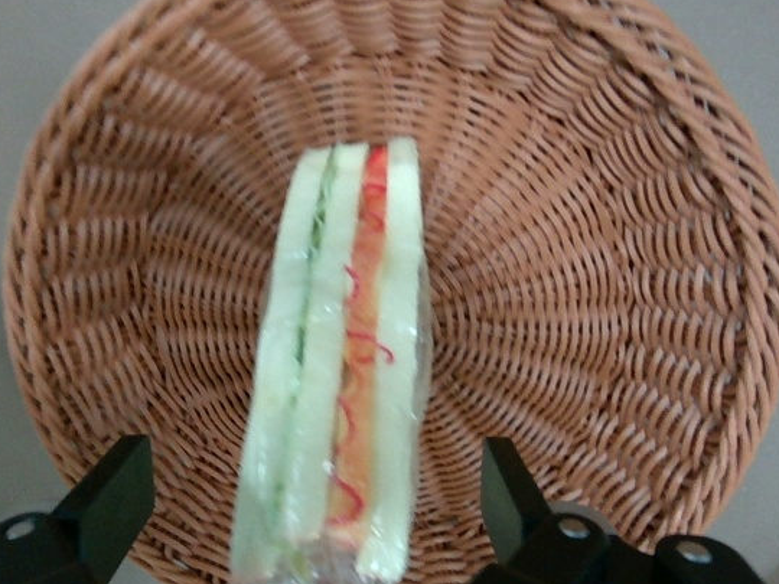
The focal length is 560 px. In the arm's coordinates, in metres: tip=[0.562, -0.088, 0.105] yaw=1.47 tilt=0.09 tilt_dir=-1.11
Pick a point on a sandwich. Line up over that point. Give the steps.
Sandwich: at (338, 388)
Where the gripper would land: (321, 444)
Offset right in the picture ≈ 0.005 m
Offset up in the picture ≈ 0.015 m
Picture right, in the arm's axes = (cos(yaw), sin(yaw)) = (cos(1.47), sin(1.47)) = (0.101, 0.995)
Picture up, in the arm's axes = (-sin(yaw), cos(yaw)) = (-0.995, 0.101)
Move = offset right × picture right + offset up × picture up = 0.005 × (0.101, 0.995) + 0.015 × (-0.995, 0.101) = (-0.014, 0.006) m
Goal = tip + move = (0.562, -0.088) + (-0.014, 0.006) = (0.548, -0.082) m
Length of the move = √((-0.014)² + 0.006²) = 0.015 m
Lined up already (within 0.02 m)? 0.015 < 0.02, so yes
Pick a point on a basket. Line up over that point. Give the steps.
Basket: at (590, 273)
Where the gripper would land: (321, 444)
Offset right in the picture ≈ 0.103 m
Offset up in the picture ≈ 0.031 m
Picture right, in the arm's axes = (cos(yaw), sin(yaw)) = (cos(1.47), sin(1.47)) = (0.101, 0.995)
Picture up, in the arm's axes = (-sin(yaw), cos(yaw)) = (-0.995, 0.101)
Move = offset right × picture right + offset up × picture up = 0.103 × (0.101, 0.995) + 0.031 × (-0.995, 0.101) = (-0.020, 0.106) m
Goal = tip + move = (0.562, -0.088) + (-0.020, 0.106) = (0.542, 0.018) m
Length of the move = √((-0.020)² + 0.106²) = 0.108 m
Lined up already (within 0.02 m)? 0.108 ≥ 0.02, so no
